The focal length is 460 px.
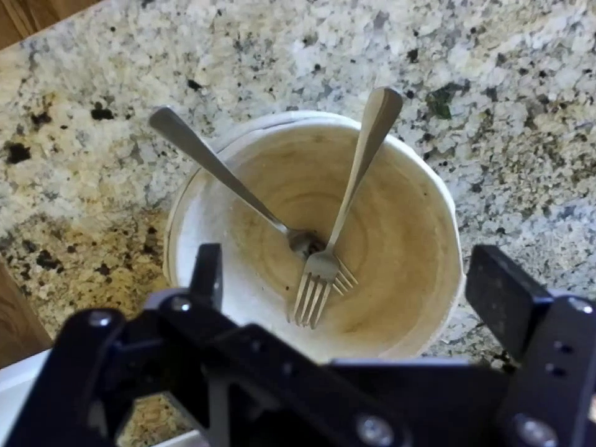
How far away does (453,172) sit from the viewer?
389 millimetres

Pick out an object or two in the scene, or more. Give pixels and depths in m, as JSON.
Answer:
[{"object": "bowl", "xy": [396, 266], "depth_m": 0.371}]

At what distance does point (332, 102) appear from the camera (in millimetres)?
363

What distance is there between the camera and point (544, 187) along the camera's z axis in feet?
1.312

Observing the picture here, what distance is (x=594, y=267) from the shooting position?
0.428m

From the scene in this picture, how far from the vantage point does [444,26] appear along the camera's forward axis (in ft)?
1.152

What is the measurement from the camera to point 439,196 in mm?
307

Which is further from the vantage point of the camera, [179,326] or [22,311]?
[22,311]

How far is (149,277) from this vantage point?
1.324ft

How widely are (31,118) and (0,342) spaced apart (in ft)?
5.120

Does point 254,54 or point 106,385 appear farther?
point 254,54

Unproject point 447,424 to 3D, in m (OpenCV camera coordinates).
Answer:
(0.026, 0.035, 0.082)

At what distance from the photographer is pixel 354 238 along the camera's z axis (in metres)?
0.376

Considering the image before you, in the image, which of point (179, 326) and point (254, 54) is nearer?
point (179, 326)

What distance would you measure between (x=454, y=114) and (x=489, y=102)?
2.8 cm

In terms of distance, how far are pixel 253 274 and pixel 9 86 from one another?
24.5 centimetres

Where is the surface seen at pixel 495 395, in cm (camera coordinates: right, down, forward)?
(3.7, 3.3, 8.9)

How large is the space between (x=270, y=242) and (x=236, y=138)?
0.106 metres
